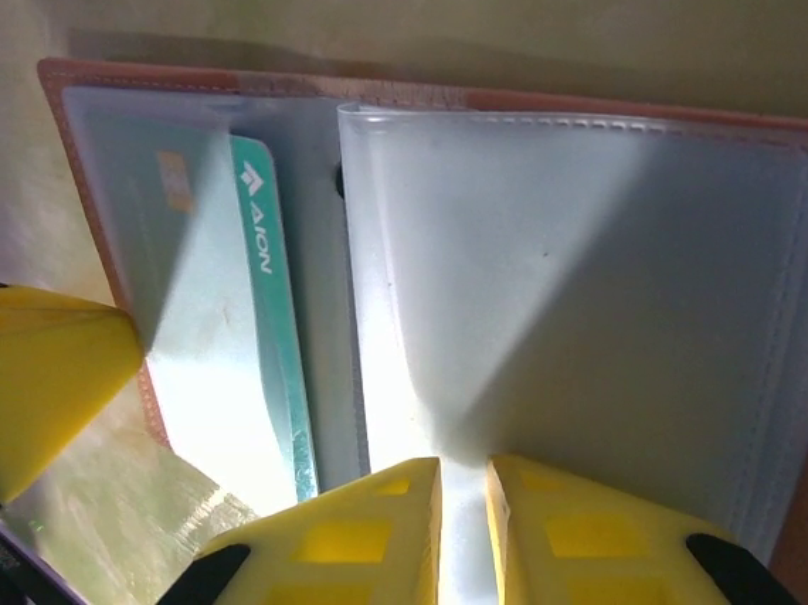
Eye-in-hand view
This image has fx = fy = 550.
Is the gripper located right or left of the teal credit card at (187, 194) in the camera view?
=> right
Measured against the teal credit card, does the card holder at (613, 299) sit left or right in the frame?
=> right
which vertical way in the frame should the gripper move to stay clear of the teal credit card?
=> down
